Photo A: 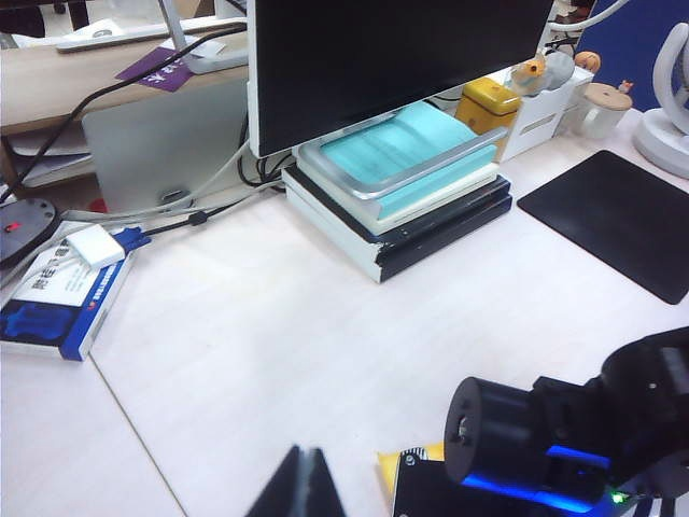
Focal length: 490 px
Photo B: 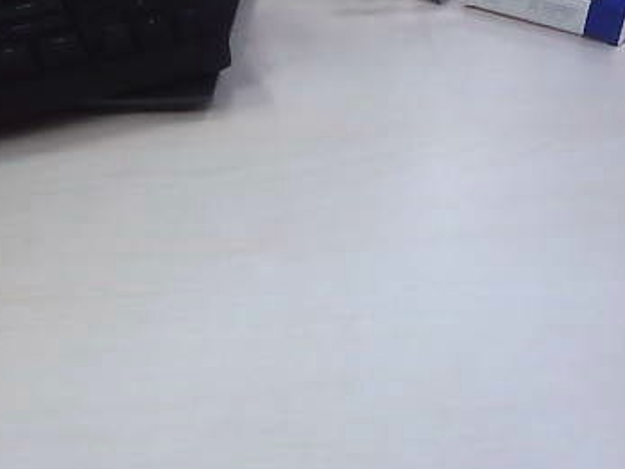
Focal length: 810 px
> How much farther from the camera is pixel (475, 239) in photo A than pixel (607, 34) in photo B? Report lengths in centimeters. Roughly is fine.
26cm.
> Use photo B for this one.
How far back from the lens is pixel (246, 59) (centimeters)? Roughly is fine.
46cm.
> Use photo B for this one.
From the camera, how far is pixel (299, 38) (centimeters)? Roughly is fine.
48cm.
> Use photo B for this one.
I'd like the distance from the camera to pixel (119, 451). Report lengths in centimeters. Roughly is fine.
25cm.
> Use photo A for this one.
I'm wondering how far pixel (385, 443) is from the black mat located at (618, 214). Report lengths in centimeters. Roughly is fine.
58cm.
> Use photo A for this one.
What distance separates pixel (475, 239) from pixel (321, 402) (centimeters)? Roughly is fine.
36cm.
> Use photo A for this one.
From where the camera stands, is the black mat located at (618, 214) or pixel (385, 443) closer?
Pixel (385, 443).
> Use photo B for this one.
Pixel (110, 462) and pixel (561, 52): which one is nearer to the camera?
Pixel (110, 462).
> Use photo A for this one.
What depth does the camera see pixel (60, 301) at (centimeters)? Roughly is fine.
53cm.
